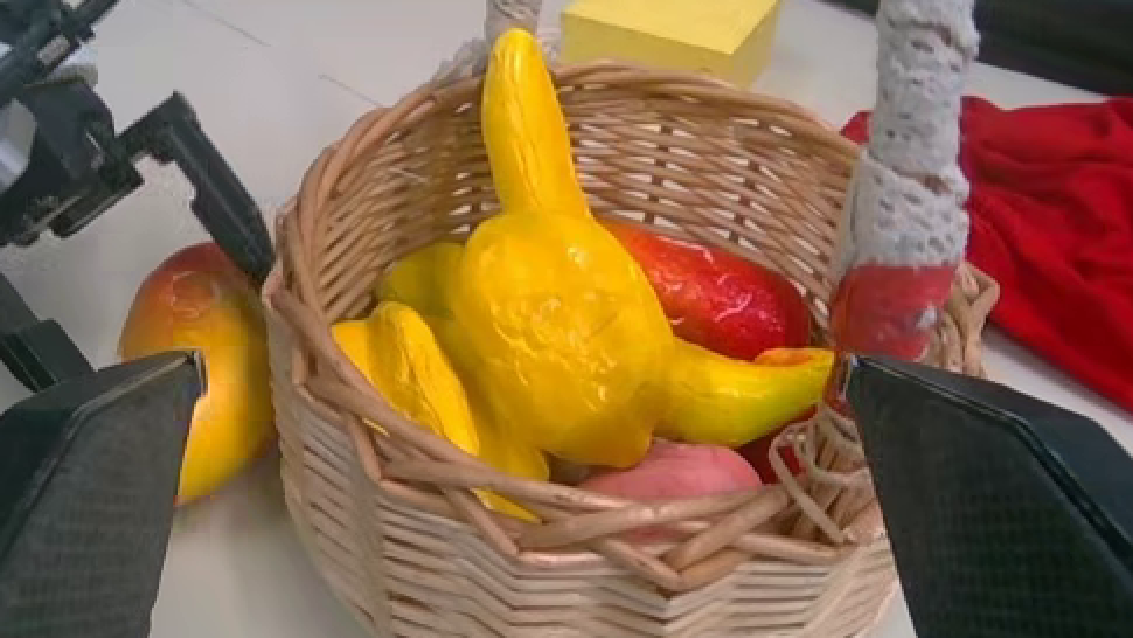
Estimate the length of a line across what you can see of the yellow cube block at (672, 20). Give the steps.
Actual size: about 12.7 cm
Edge pixels: (568, 6), (774, 34)
Size in pixels = sqrt((774 - 568)^2 + (34 - 6)^2) = 208 px
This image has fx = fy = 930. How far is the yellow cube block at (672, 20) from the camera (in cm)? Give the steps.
Depth = focal length * actual size / size in pixels = 930 * 12.7 / 208 = 56.8 cm
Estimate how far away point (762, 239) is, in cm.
33.5
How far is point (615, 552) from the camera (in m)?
0.19
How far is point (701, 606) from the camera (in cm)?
19.9
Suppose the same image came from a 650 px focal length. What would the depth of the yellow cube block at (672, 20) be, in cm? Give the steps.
Depth = focal length * actual size / size in pixels = 650 * 12.7 / 208 = 39.7 cm
